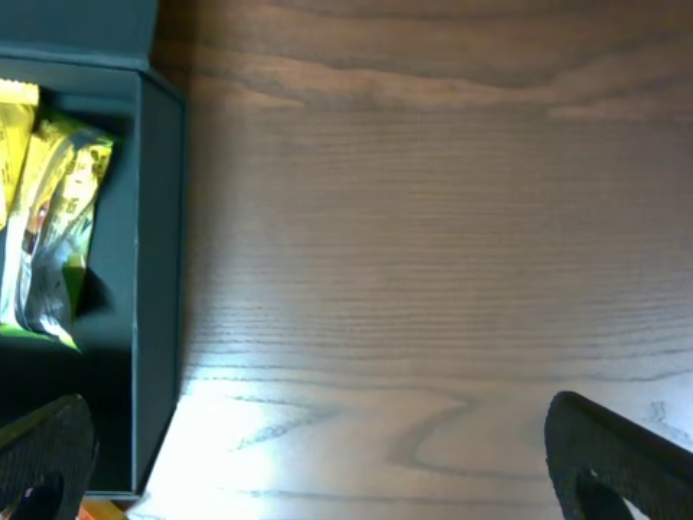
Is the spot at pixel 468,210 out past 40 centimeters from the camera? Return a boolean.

False

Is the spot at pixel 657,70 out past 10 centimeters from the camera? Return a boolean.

True

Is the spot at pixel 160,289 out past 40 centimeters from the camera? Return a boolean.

False

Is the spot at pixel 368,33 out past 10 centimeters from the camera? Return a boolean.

True

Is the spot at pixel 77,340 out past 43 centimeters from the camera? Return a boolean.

False

